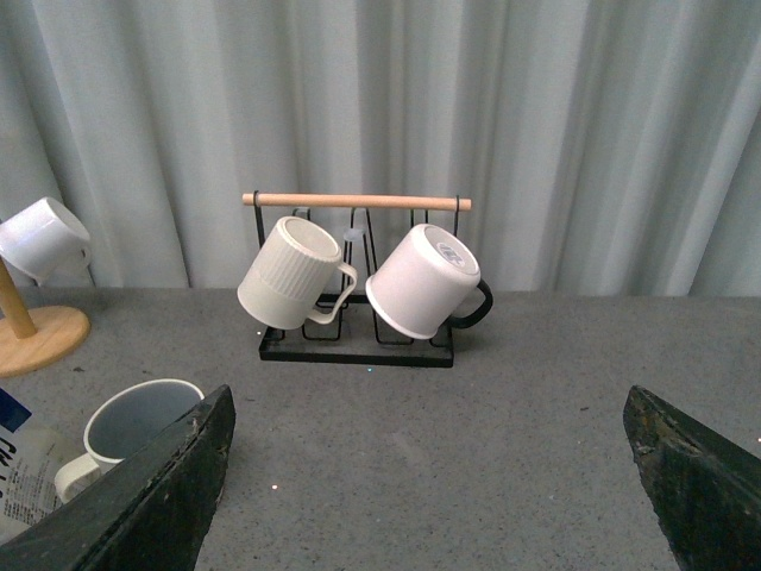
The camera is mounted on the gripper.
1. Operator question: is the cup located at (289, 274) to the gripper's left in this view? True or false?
True
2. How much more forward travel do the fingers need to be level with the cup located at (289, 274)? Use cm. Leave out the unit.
33.8
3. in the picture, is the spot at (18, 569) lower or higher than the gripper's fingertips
Lower
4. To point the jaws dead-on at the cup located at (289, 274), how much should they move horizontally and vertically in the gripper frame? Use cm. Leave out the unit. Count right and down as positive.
(-10.0, 15.0)
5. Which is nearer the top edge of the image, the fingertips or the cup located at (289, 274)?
The cup located at (289, 274)
